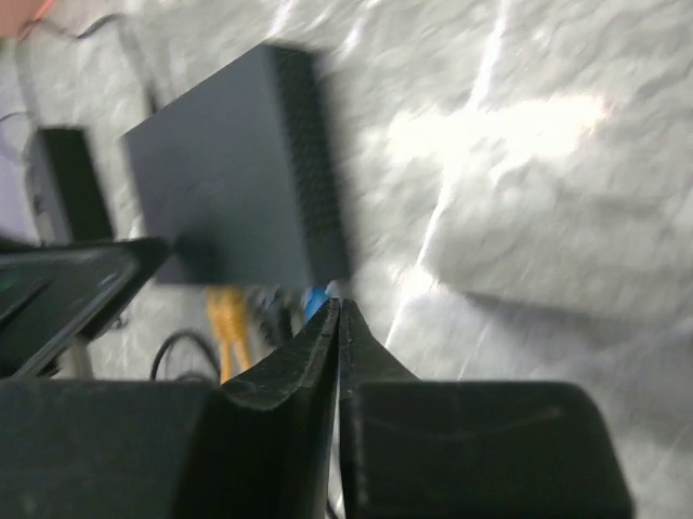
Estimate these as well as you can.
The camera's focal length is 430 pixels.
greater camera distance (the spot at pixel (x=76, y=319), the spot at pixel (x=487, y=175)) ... the spot at pixel (x=76, y=319)
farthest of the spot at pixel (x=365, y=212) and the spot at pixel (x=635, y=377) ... the spot at pixel (x=365, y=212)
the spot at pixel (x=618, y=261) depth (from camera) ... 120 millimeters
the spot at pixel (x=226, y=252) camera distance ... 210 millimeters
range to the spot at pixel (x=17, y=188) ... 595 millimeters
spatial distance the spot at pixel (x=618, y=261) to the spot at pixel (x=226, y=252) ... 165 millimeters
